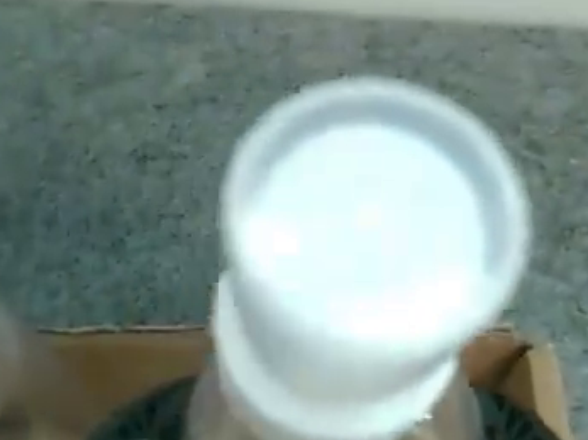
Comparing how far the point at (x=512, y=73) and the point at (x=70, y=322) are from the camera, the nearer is the point at (x=70, y=322).
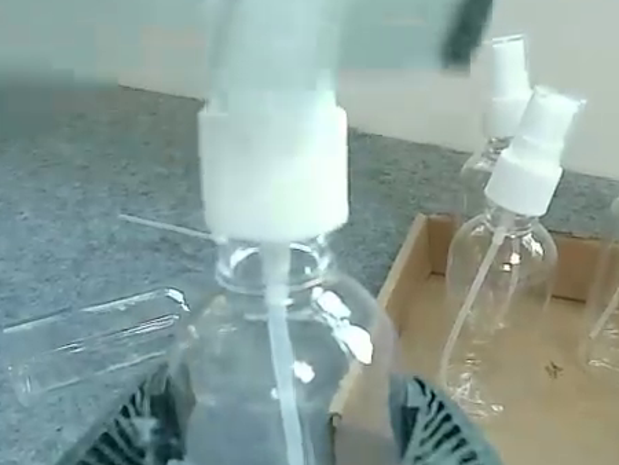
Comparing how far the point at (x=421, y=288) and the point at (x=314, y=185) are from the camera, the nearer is the point at (x=314, y=185).
